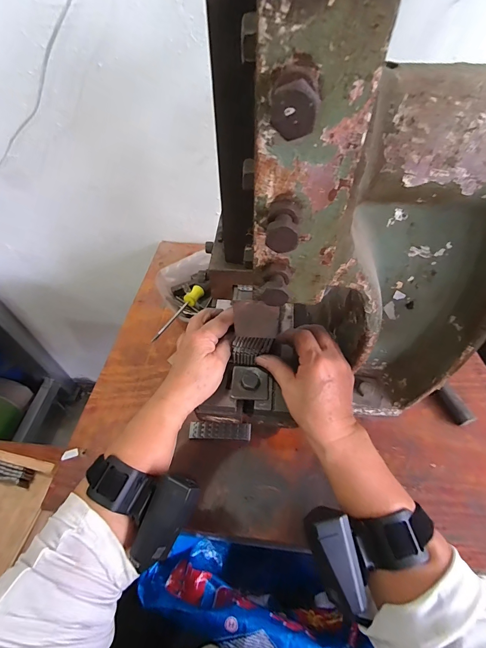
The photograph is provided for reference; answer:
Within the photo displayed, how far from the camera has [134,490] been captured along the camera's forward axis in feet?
0.901

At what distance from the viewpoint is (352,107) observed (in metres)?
0.133

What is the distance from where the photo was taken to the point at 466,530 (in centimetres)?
34.4

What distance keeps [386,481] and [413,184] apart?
0.789 feet

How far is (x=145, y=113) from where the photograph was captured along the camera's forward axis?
51.5 cm

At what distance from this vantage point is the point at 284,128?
0.118 meters

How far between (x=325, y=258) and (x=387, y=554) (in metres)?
0.237

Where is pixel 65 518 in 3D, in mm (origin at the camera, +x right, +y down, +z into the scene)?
(-145, 159, 256)

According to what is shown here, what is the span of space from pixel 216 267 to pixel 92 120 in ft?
1.423

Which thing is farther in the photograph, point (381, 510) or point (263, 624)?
point (263, 624)

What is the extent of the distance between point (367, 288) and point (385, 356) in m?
0.208

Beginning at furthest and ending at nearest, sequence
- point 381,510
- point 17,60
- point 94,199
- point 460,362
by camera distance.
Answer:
1. point 94,199
2. point 17,60
3. point 460,362
4. point 381,510

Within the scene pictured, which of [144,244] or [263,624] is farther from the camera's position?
[144,244]

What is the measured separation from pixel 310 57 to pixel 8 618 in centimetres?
37.2

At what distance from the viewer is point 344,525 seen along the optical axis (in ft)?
0.847

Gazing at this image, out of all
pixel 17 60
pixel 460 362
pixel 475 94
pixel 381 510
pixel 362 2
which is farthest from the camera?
pixel 17 60

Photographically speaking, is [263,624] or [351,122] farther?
[263,624]

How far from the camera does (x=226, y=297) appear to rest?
30.2 cm

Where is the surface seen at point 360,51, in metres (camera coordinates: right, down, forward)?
(0.045, -0.103, 0.119)

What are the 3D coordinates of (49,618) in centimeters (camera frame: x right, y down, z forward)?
(-13.8, 20.9, 22.3)

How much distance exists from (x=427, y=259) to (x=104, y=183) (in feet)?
2.042

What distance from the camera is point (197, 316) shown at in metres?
0.380

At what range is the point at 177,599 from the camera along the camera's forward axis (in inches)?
19.37
